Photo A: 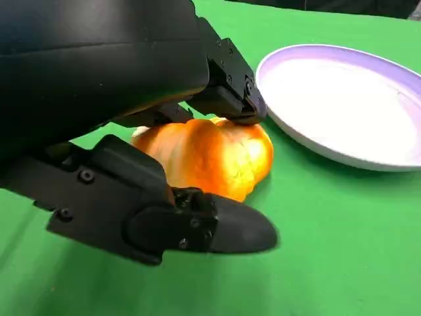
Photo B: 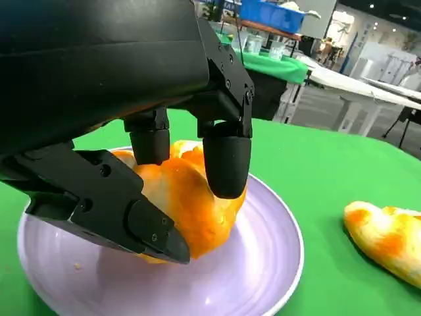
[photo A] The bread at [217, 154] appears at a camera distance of 14.3 cm.
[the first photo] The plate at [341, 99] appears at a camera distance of 27.8 cm.
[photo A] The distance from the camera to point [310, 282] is 15.0 cm.
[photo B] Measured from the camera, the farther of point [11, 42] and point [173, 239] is point [173, 239].
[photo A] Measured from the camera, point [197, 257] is 15.5 cm away.
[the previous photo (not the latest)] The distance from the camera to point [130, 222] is 7.9 cm.
